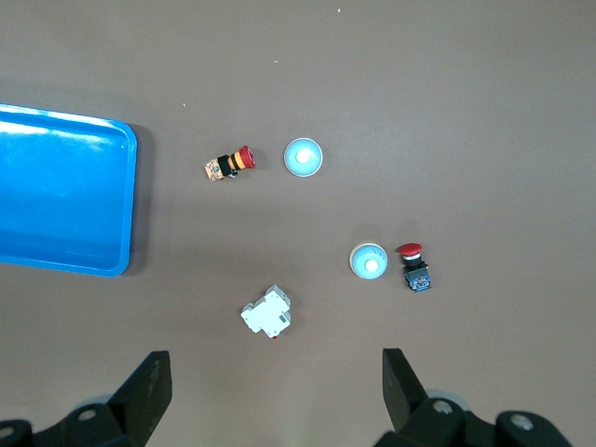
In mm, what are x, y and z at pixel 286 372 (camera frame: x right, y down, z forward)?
(-26, 273, 668)

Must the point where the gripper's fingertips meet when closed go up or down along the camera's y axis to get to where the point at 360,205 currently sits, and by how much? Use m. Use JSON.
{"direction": "up", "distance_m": 0.093}

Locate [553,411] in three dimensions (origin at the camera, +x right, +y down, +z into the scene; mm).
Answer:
(475, 349, 669)

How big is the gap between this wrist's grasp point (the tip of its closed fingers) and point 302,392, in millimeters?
570

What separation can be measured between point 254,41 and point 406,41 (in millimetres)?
245

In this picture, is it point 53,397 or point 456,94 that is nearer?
point 456,94

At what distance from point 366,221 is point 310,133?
17.6 centimetres

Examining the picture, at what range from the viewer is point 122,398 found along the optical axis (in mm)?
115

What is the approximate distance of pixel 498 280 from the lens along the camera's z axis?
2.079 feet

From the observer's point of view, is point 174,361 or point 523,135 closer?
point 523,135

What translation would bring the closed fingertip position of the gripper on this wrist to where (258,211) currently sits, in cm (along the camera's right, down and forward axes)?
(-6.1, -8.2, 45.9)

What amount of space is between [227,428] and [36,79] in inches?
27.86

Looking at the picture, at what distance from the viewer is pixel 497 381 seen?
2.175 ft

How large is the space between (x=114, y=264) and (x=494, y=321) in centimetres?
67.9

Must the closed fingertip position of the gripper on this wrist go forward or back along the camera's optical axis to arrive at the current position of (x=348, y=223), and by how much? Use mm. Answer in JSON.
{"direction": "forward", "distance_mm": 460}

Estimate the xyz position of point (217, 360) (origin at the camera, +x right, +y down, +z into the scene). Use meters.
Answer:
(-0.154, 0.252, 0.667)

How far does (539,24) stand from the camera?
569 millimetres

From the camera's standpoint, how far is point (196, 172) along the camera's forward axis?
24.19 inches

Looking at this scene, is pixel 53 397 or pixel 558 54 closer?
pixel 558 54

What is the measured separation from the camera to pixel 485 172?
606 millimetres

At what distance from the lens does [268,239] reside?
630mm

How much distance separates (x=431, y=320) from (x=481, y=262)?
0.448ft

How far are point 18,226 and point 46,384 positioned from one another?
0.998 ft

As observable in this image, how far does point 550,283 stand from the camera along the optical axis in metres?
0.63

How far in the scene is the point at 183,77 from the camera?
1.939ft
